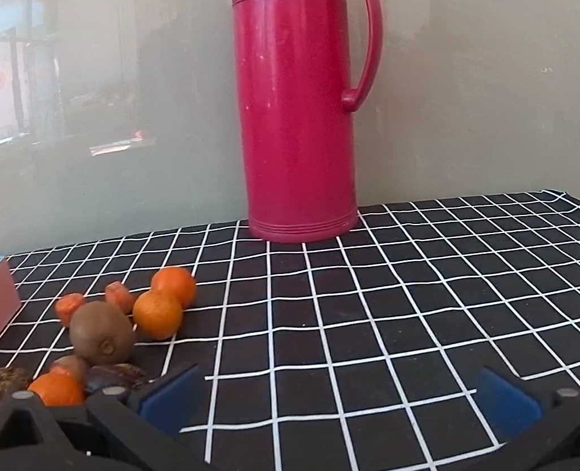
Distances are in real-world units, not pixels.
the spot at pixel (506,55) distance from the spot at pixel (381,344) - 19.0 in.
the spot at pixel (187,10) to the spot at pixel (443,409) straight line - 20.8 in.
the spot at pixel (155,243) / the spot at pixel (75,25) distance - 13.1 in.
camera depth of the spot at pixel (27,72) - 19.2 in.
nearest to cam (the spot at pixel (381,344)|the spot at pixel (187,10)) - The spot at pixel (381,344).
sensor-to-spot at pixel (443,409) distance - 8.5 in.
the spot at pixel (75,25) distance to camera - 18.7 in.
